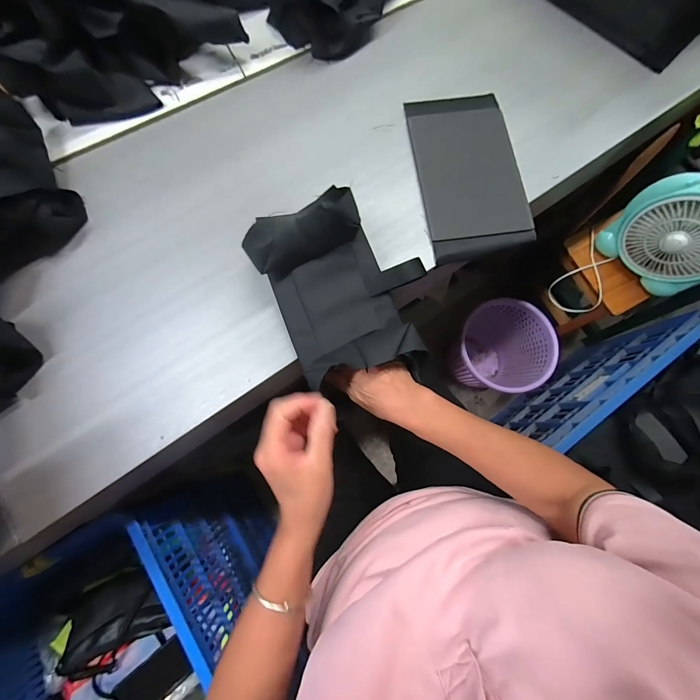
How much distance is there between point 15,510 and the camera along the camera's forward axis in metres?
0.385

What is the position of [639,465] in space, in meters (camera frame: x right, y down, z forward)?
(0.580, 0.231, 0.634)

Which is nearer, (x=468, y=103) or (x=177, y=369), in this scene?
(x=177, y=369)

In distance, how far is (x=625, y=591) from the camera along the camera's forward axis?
198mm

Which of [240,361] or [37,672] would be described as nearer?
[240,361]

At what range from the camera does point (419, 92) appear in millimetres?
540

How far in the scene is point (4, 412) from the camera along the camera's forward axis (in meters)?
0.409

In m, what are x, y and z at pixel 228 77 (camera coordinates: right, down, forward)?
(-0.198, -0.443, 0.516)

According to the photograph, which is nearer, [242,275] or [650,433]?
[242,275]

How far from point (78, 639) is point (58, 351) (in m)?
0.592

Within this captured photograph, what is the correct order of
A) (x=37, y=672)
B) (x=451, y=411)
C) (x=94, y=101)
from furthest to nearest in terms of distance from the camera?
(x=37, y=672)
(x=94, y=101)
(x=451, y=411)

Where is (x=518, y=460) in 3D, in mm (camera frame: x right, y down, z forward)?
(183, 120, 344)

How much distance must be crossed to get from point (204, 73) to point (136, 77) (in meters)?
0.102

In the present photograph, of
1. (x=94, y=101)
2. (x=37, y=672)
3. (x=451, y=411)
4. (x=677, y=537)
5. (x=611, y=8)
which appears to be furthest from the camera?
(x=37, y=672)

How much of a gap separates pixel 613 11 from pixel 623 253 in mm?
451

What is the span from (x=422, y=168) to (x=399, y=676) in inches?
22.79

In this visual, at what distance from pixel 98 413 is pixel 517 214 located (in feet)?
2.107

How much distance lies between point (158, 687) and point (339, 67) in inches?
46.42

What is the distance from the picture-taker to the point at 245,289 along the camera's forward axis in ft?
1.441

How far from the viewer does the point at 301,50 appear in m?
0.536

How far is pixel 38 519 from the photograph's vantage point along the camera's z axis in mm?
383

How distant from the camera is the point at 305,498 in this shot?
29.1 centimetres

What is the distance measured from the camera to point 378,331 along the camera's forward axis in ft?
1.360
